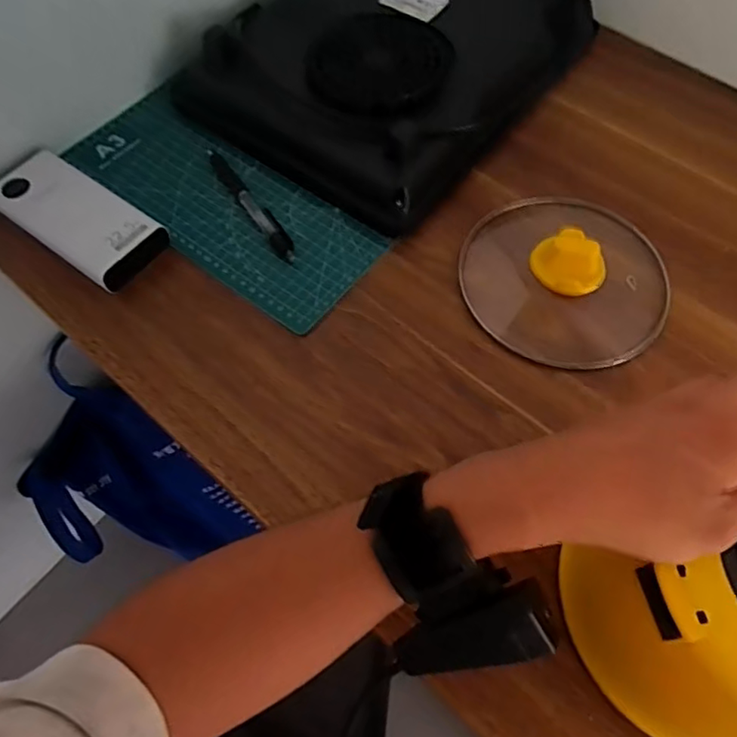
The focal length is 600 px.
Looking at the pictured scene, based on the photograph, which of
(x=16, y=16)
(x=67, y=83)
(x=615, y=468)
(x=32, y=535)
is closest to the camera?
(x=615, y=468)

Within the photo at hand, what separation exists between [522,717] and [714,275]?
35.8 centimetres

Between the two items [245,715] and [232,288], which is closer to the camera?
[245,715]

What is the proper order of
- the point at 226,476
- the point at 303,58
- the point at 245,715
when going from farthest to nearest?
the point at 303,58 > the point at 226,476 > the point at 245,715

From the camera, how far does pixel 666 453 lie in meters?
0.246

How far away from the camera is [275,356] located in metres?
0.437

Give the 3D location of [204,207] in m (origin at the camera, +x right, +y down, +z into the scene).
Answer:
(-0.140, -0.138, 0.509)

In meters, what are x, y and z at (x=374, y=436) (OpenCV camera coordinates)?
(0.004, 0.046, 0.409)

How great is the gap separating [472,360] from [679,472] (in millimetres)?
204

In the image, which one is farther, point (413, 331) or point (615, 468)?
point (413, 331)

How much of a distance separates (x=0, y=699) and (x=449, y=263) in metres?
0.390

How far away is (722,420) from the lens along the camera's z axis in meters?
0.255

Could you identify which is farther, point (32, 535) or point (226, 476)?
point (32, 535)

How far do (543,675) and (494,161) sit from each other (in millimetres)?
409

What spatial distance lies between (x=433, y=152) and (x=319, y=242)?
0.387 ft

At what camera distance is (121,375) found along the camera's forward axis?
1.402 ft

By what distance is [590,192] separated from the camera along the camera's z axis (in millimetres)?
518

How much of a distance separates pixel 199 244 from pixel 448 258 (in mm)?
203

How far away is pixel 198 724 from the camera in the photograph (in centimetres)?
26.6

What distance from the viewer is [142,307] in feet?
1.507

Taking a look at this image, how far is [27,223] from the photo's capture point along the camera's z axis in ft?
1.529

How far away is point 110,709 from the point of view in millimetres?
237

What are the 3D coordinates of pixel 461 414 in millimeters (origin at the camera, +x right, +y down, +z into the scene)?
(65, 32, 418)
